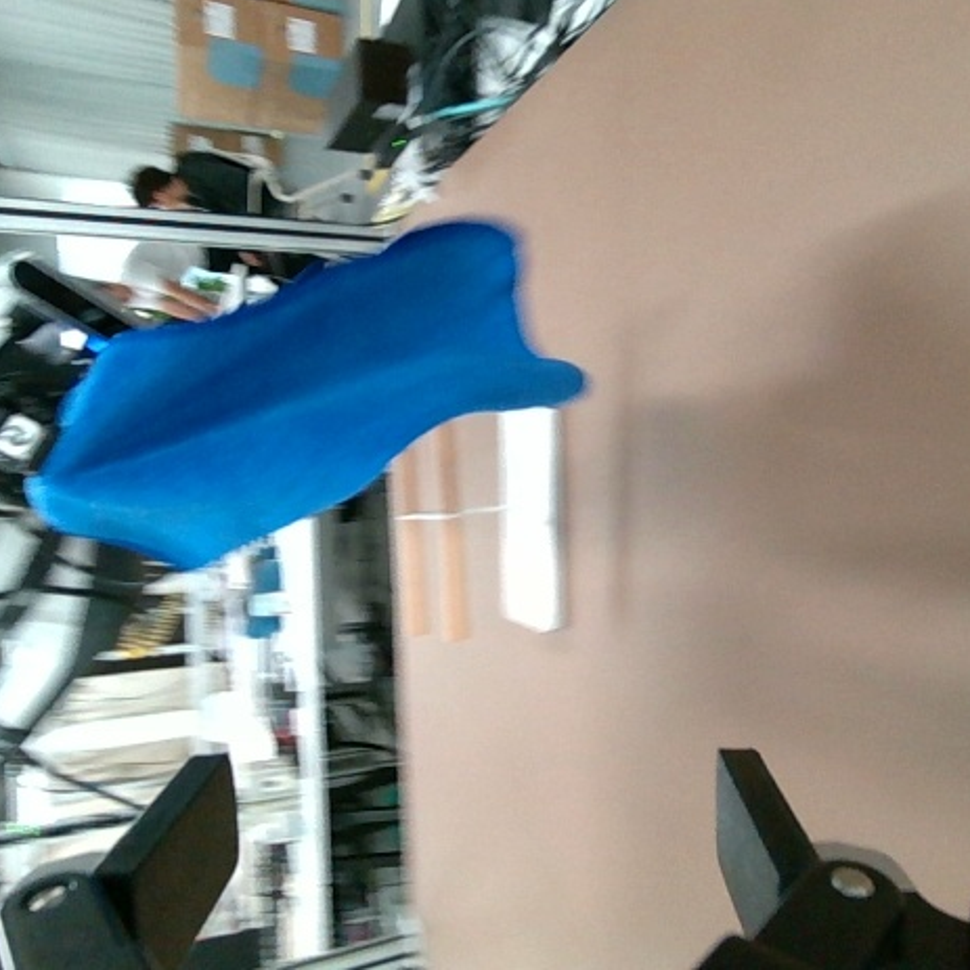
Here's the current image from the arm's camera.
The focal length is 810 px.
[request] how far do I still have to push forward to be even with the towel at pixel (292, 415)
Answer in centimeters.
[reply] 15.7 centimeters
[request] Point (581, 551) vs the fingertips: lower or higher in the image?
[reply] higher
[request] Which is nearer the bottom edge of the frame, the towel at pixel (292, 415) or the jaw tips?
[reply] the jaw tips
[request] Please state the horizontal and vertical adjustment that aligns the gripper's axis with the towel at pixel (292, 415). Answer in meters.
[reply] 0.079 meters to the left; 0.063 meters up
